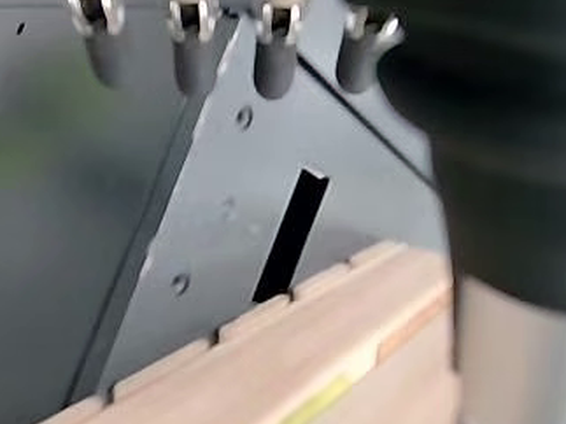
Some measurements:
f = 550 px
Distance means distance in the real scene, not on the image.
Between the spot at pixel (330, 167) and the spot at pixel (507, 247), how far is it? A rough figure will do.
0.28 m
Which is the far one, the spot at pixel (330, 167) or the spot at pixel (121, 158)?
The spot at pixel (330, 167)
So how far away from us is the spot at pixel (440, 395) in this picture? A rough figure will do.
0.24 m
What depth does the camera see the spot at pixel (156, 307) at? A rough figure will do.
0.25 m
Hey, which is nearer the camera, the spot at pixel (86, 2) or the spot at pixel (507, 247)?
The spot at pixel (507, 247)
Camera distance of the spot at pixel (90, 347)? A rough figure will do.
0.24 m
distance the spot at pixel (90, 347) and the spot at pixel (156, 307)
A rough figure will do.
0.03 m
